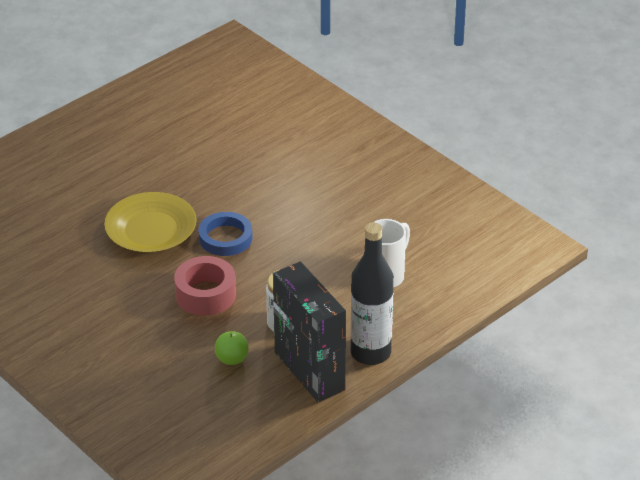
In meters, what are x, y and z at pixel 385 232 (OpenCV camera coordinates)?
(0.126, -0.014, 3.567)

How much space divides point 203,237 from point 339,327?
500 mm

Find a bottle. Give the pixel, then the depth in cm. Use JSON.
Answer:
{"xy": [371, 302], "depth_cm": 330.9}

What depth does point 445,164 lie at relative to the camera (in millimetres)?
3852

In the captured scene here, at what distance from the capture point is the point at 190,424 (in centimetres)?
330.2

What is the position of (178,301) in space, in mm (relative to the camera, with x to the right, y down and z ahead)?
(-269, 117, 3528)

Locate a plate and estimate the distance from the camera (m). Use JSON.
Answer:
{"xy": [150, 221], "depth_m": 3.711}

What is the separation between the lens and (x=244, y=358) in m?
3.398

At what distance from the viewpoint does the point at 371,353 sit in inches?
133.60

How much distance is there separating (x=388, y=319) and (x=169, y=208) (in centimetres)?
60.5

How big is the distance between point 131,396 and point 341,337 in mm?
403

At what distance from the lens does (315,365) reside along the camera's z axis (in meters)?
3.287

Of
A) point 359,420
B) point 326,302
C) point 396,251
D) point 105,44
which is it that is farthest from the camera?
point 105,44

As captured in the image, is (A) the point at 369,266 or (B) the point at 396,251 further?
(B) the point at 396,251

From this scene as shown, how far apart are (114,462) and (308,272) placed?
477 mm

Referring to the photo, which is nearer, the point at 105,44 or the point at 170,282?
the point at 170,282

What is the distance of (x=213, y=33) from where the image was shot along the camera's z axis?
13.800 feet

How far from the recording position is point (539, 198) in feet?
15.539

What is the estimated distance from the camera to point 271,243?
3.667 meters
